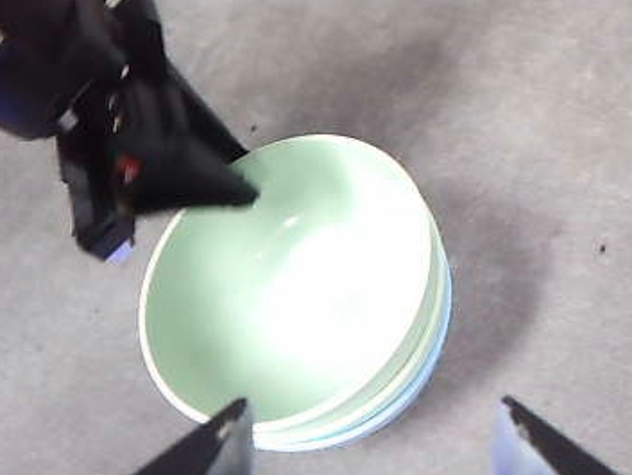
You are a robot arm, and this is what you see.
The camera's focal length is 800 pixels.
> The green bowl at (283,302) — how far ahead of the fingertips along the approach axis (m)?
0.250 metres ahead.
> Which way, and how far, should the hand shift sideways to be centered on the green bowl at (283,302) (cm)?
For the green bowl at (283,302): 4.5 centimetres left.
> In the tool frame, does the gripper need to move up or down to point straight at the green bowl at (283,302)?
Go down.
